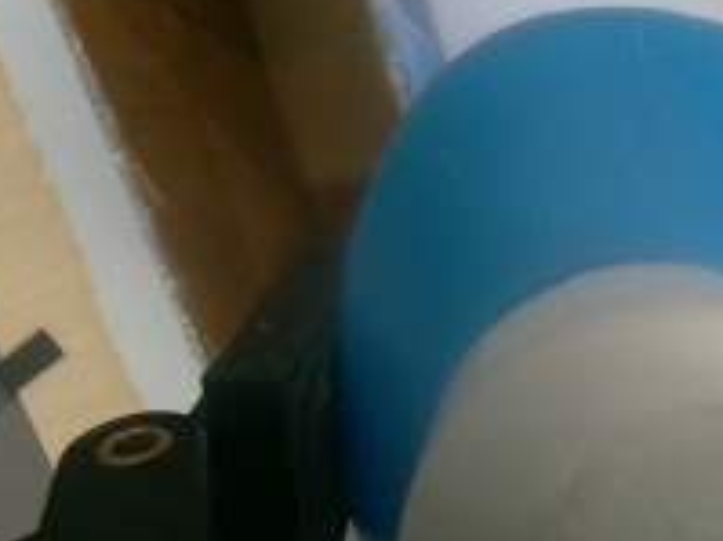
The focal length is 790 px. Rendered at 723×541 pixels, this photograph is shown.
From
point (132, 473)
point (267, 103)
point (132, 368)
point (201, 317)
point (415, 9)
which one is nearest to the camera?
point (132, 473)

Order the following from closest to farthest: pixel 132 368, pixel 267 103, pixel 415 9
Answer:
1. pixel 415 9
2. pixel 267 103
3. pixel 132 368

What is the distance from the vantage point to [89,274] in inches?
19.38

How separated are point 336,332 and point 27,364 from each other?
476mm

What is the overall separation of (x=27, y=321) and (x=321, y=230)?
20.4cm

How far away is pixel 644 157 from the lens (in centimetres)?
7.6

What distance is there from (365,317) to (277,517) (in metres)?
0.02

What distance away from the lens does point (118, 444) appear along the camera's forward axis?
0.261ft

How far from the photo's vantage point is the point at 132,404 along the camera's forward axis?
514 mm

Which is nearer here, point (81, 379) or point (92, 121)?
point (92, 121)

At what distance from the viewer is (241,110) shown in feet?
1.25

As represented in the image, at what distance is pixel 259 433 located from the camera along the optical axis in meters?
0.08

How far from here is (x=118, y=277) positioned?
1.597 ft

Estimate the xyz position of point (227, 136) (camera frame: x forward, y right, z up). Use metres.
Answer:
(0.361, -0.057, 0.059)

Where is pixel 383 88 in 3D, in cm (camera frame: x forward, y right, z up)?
(41.3, 1.2, 9.5)

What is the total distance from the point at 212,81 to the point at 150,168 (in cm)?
8.0

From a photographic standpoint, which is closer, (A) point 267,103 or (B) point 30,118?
(A) point 267,103

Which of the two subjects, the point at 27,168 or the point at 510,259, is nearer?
the point at 510,259

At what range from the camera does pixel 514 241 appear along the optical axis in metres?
0.08

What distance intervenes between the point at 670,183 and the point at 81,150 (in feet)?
1.45

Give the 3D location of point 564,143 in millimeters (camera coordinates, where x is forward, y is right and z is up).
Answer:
(79, 21, 13)

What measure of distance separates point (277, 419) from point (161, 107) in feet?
0.85

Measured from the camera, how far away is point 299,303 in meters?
0.10
